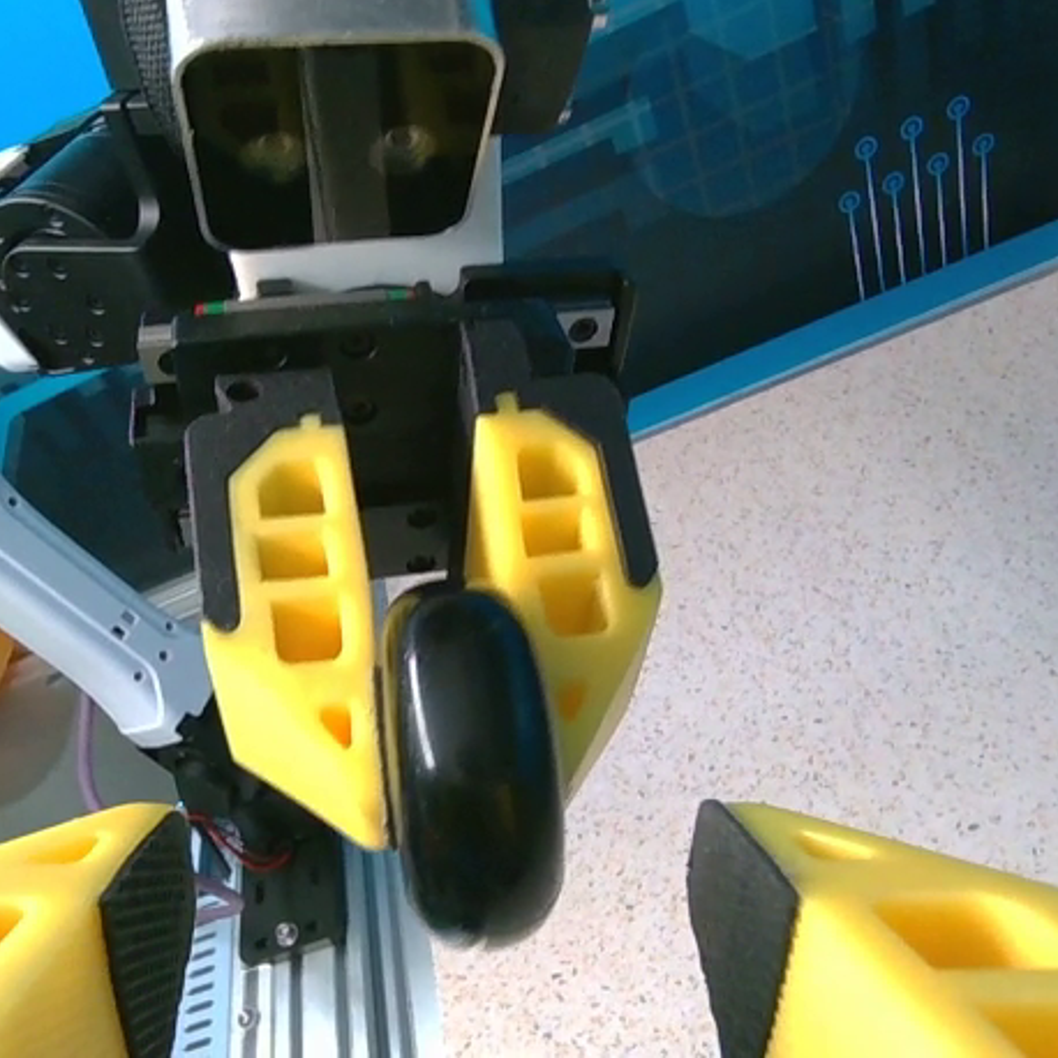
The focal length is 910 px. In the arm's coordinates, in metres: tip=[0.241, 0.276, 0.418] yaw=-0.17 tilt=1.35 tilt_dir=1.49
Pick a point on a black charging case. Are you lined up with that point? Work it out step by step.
Black charging case: pixel (472, 758)
Going straight down, the gripper lands at: (509, 937)
Gap right in the image ~ 0.001 m
Gap up in the image ~ 0.015 m
Image right, in the arm's axes = (cos(yaw), sin(yaw)) = (cos(-0.17), sin(-0.17)) = (0.986, -0.169)
Image up, in the arm's axes = (-sin(yaw), cos(yaw)) = (0.169, 0.986)
Move = gap right * image right + gap up * image up = 0.001 * (0.986, -0.169) + 0.015 * (0.169, 0.986) = (0.004, 0.015) m
Goal = tip + move = (0.241, 0.276) + (0.004, 0.015) = (0.245, 0.291) m
Length of the move = sqrt(0.004**2 + 0.015**2) = 0.016 m
Lined up (within 0.02 m)? 0.016 < 0.02, so yes
